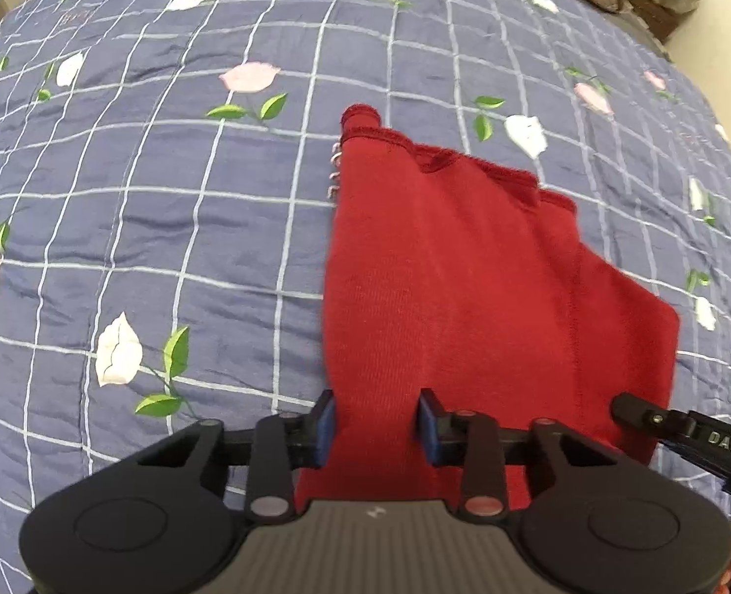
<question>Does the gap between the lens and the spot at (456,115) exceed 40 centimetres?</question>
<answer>No</answer>
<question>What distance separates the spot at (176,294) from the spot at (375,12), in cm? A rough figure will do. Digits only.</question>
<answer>35</answer>
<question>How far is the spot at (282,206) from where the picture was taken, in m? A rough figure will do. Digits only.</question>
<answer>0.25</answer>
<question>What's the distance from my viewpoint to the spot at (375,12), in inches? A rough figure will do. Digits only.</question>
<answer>12</answer>
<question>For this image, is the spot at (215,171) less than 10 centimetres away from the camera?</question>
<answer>No</answer>
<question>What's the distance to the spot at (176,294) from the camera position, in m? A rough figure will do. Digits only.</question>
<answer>0.22</answer>
